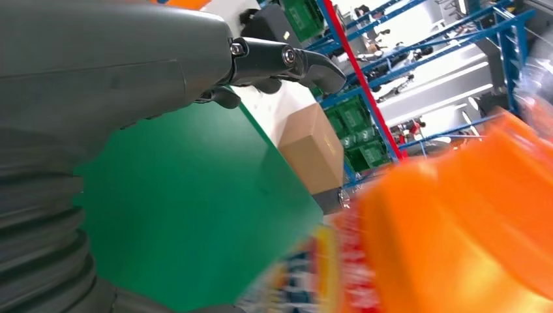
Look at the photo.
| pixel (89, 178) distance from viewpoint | 13.9 inches |
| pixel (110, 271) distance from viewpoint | 13.2 inches |
